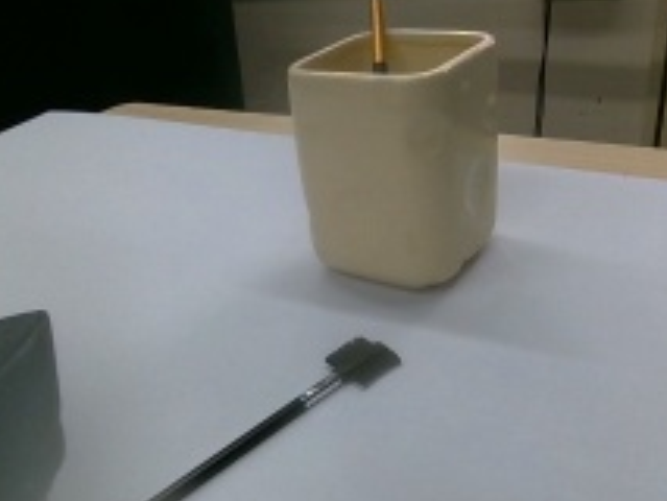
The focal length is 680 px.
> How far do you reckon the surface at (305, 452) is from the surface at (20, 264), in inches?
Around 10.3in.
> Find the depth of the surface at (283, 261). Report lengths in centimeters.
Around 39.0cm.
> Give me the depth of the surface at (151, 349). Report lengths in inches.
Around 12.9in.
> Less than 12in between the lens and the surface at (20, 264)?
No.
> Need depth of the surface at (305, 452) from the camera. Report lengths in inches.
Around 10.1in.
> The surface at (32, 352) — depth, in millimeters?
Around 80mm.
